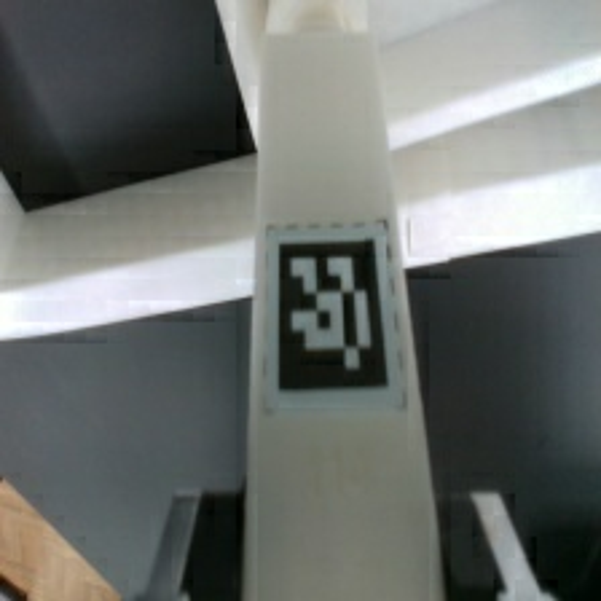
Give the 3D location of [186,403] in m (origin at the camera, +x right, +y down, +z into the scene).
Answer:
(-0.083, 0.043, 0.298)

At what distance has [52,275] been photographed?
19.5 cm

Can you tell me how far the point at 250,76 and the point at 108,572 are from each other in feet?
1.44

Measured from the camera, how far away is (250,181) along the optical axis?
0.613ft

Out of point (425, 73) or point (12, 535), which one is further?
point (12, 535)

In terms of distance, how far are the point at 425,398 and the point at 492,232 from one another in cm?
12.3

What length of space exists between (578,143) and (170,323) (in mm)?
212

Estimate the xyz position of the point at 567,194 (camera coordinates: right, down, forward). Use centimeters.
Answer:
(9.5, -2.1, 15.3)

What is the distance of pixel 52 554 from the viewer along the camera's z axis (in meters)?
3.06

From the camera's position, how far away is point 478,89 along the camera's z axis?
0.14 meters

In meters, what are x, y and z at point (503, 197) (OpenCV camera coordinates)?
(0.073, -0.020, 0.156)

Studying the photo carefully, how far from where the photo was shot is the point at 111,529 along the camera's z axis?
0.41 m

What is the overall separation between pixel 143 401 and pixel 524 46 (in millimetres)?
260

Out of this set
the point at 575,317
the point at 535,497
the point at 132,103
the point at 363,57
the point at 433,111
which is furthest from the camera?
the point at 535,497

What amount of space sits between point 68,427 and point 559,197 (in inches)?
12.98

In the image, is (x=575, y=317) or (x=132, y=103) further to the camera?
(x=575, y=317)

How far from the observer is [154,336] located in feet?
0.87

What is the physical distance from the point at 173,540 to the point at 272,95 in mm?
56

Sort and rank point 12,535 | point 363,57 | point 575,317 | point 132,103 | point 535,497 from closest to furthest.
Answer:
point 363,57, point 132,103, point 575,317, point 535,497, point 12,535

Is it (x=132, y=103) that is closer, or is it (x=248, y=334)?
(x=132, y=103)

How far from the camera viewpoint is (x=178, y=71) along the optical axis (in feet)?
0.58

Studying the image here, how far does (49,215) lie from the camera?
8.38 inches

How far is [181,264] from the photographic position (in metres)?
0.18
